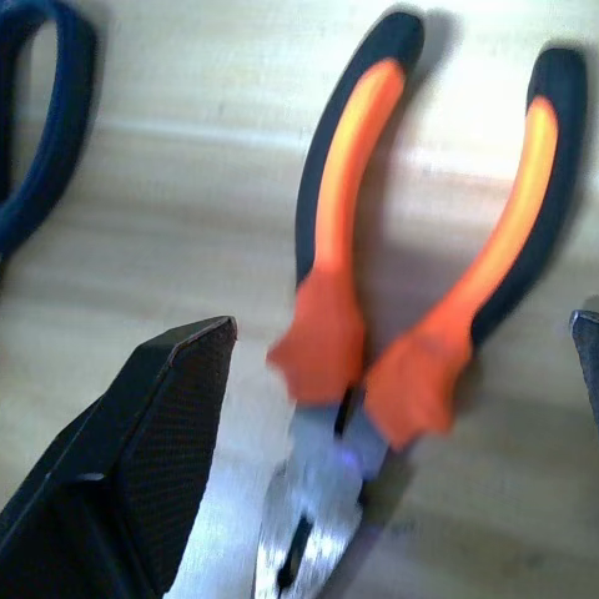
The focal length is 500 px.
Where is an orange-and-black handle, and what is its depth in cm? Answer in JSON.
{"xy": [411, 379], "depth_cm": 10.0}
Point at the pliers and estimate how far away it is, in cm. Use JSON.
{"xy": [353, 414], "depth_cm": 10.4}
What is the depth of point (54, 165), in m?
0.14
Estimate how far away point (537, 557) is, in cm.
10.3
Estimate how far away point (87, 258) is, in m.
0.14
